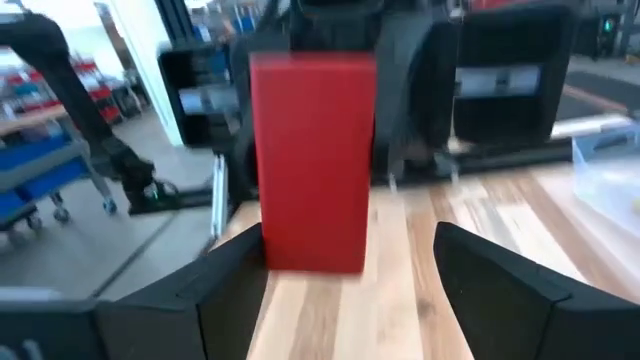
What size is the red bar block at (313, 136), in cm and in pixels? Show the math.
Physical size ≈ 6.0 cm
Edge pixels: (313, 54), (313, 271)
Apparent size = 271 - 54 = 217 px
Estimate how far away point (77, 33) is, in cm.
432.3
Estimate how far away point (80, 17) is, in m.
4.307
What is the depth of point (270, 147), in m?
0.085
